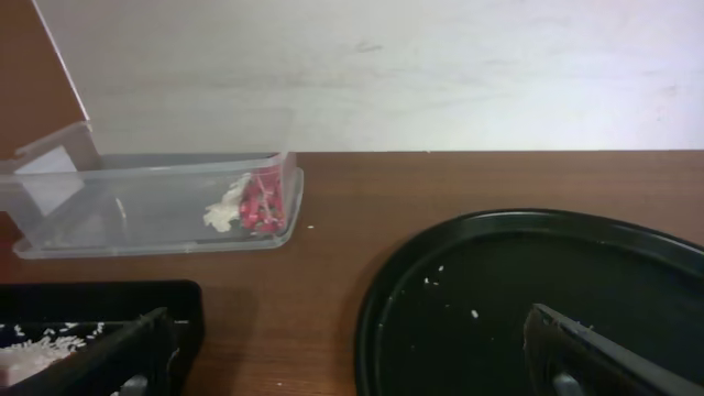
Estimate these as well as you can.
Q: Would moving the gripper 6.2 inches in its pointing direction leave it still before the shallow black tray seen at (x=614, y=273)? (yes/no)
A: Yes.
Q: left or right of the gripper, the shallow black tray seen at (x=614, y=273)?
A: right
